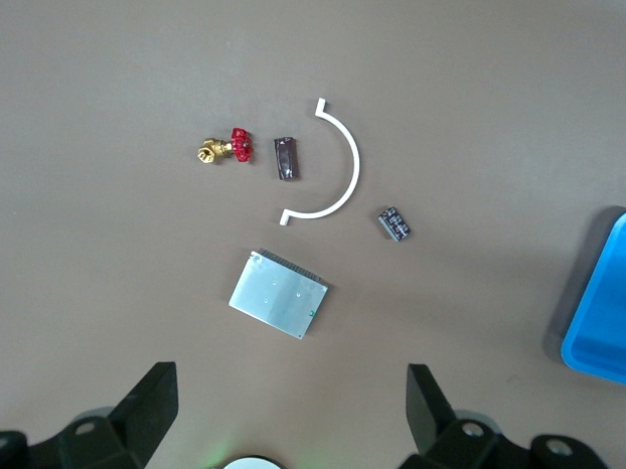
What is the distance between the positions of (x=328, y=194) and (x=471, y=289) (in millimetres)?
276

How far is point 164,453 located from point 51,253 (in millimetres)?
420

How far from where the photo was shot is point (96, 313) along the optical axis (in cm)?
68.8

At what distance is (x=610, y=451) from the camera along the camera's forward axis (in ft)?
2.14

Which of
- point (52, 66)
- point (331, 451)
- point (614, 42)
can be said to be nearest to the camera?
point (614, 42)

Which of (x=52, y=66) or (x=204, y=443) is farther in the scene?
(x=204, y=443)

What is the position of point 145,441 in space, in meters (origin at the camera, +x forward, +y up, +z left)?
(0.125, -0.067, 0.054)

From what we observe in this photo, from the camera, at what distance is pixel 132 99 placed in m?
0.62

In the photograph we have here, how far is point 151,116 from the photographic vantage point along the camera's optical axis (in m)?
0.62

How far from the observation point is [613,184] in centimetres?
57.9

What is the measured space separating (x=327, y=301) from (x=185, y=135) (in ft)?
1.16

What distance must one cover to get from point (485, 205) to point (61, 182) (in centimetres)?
69.1

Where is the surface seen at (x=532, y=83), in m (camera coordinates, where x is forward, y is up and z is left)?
(0.564, 0.222, -0.322)

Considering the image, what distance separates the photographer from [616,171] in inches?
22.63

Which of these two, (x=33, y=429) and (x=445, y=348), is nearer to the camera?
(x=445, y=348)

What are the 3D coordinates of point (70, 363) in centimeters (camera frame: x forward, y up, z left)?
(70.9, -23.7, 44.2)

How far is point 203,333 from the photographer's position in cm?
67.7

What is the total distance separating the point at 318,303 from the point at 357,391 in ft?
0.61

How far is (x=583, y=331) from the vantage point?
24.32 inches

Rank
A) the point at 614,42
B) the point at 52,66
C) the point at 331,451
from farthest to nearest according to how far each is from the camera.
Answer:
the point at 331,451 > the point at 52,66 > the point at 614,42

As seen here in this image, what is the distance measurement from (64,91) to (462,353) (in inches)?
30.58

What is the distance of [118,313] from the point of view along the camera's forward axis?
68.4cm
